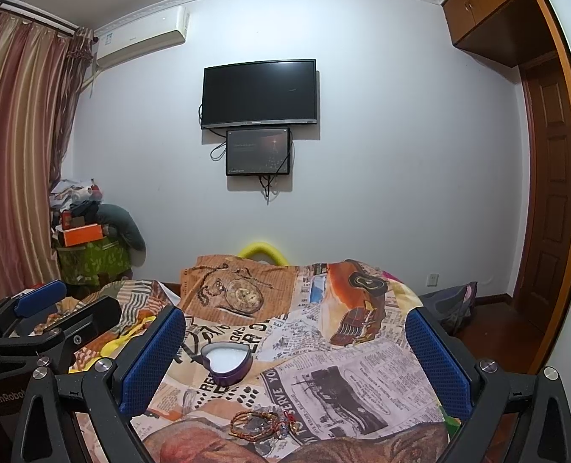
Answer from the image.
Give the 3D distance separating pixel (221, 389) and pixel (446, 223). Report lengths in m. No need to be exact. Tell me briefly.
About 1.7 m, straight-line.

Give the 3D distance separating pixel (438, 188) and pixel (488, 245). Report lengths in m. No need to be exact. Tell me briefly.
About 0.6 m, straight-line.

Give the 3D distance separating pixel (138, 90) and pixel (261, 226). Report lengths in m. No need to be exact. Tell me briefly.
About 1.4 m, straight-line.

